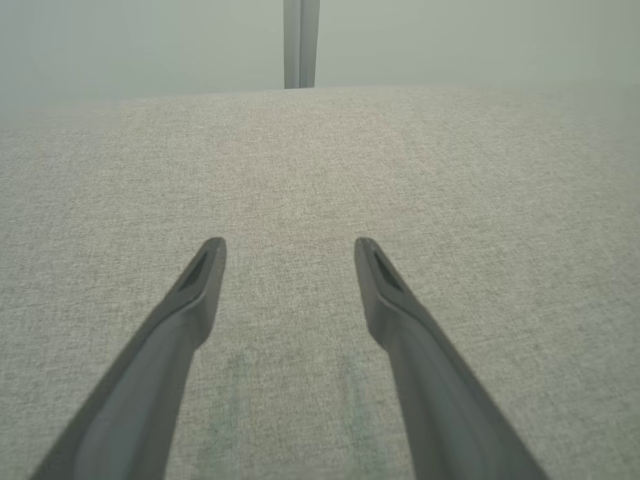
- quick check: the spot at (186, 228) or the spot at (60, 27) closer to cam? Answer in JSON.
- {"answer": "spot at (186, 228)"}
- From where the camera sits, does the spot at (312, 149) lie nearer than the spot at (49, 419)? Answer in JSON.
- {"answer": false}
- Distance between the spot at (186, 228) and the spot at (62, 262) please
(in m) Answer in JSON.
- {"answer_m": 0.070}
- Of the two, the spot at (62, 262) and the spot at (364, 53), which one is farther back? Answer in JSON.
- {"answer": "spot at (364, 53)"}
- What distance separates the spot at (49, 419) from the spot at (60, 27) (m)? Answer in JSON.
- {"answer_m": 0.676}
- Work out how far the spot at (63, 301) is from the camera's viewpoint. (in m) Answer in JSON.
- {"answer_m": 0.148}
